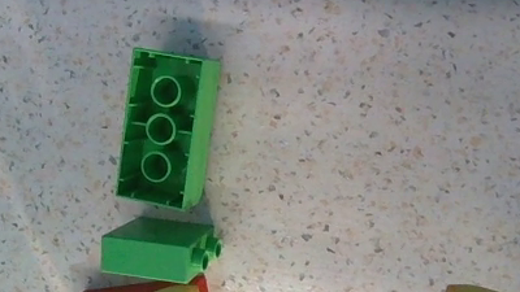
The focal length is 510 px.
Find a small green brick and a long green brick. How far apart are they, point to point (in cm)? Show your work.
Small green brick: pixel (157, 252), depth ≈ 20.4 cm
Long green brick: pixel (165, 127), depth ≈ 21.7 cm
Difference in the image plane ≈ 5.0 cm
Depth difference = 21.7 - 20.4 = 1.3 cm
Total distance = sqrt(difference in the image plane^2 + depth difference^2) = sqrt(5.0^2 + 1.3^2) = 5.2 cm
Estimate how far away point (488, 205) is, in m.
0.212
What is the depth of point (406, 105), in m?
0.214
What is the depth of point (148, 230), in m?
0.218
